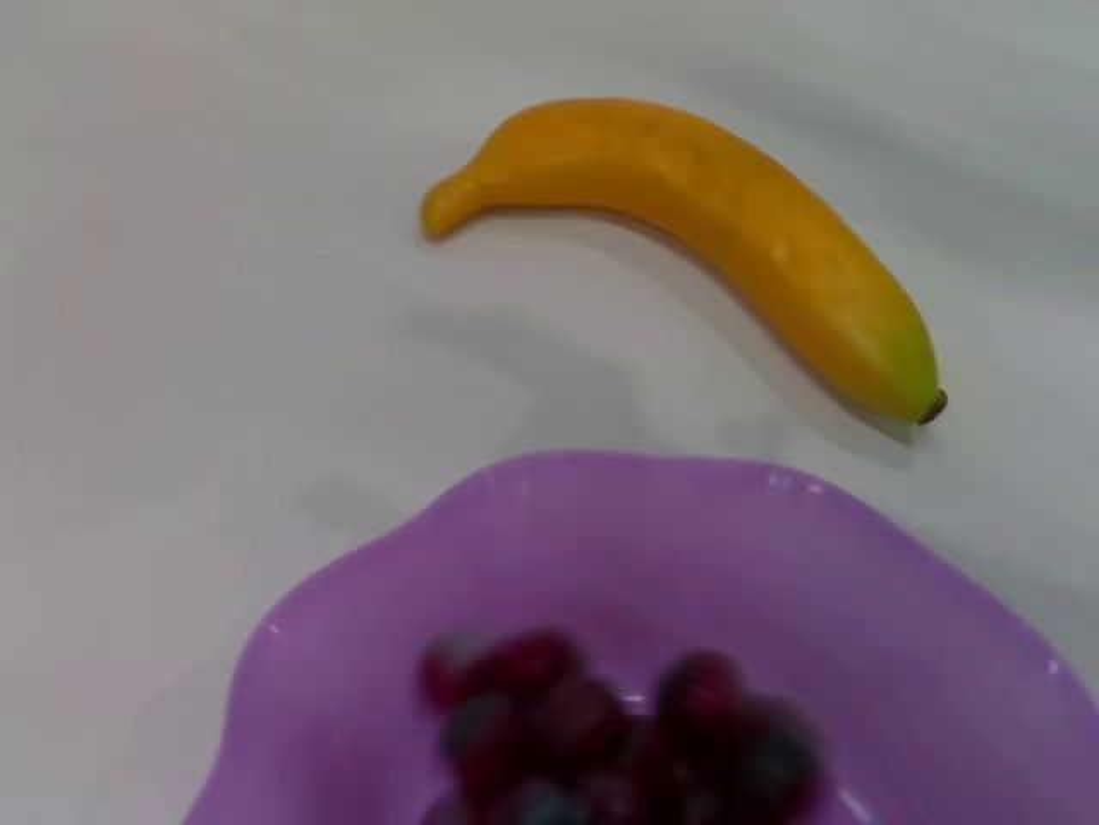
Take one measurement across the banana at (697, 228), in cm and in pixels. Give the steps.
Real size ≈ 16.1 cm
Edge pixels: (484, 145), (919, 316)
Size in the image = √((919 - 484)² + (316 - 145)²) = 467 px
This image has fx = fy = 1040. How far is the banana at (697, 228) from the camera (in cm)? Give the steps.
Depth = focal length × real size / size in the image = 1040 × 16.1 / 467 = 35.9 cm
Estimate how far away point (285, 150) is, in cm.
40.9
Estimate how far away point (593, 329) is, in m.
0.363
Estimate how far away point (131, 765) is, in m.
0.284
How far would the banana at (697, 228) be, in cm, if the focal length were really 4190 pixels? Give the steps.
Depth = focal length × real size / size in the image = 4190 × 16.1 / 467 = 144.5 cm
